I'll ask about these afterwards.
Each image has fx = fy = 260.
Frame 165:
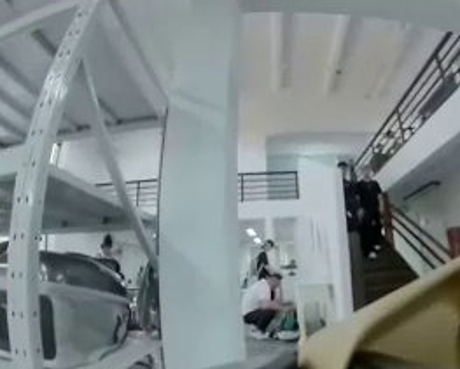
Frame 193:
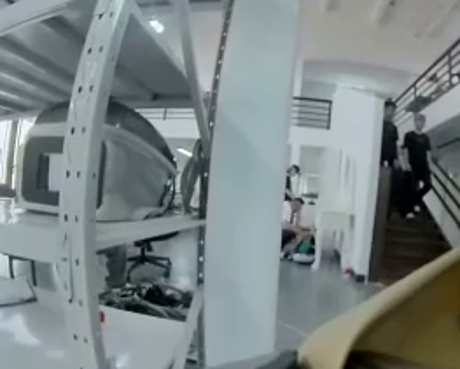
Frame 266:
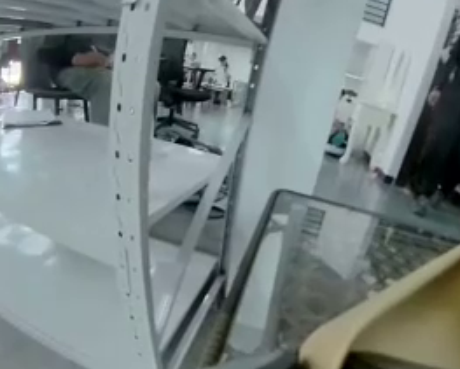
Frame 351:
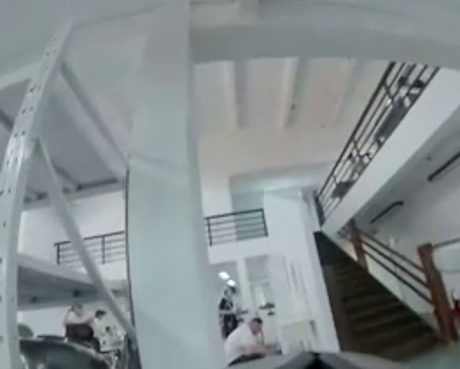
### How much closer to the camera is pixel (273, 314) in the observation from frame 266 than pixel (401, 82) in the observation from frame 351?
266.2 cm

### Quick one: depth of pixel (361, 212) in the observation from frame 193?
252.0 cm

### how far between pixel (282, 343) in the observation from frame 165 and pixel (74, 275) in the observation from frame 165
283.8 cm

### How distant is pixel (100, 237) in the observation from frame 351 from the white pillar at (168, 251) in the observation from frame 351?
590.2 cm

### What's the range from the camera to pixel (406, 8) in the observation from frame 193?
442.9 cm

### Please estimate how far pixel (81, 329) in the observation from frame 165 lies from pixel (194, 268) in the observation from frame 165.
34.4 cm

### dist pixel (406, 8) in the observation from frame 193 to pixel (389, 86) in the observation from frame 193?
183.4 cm

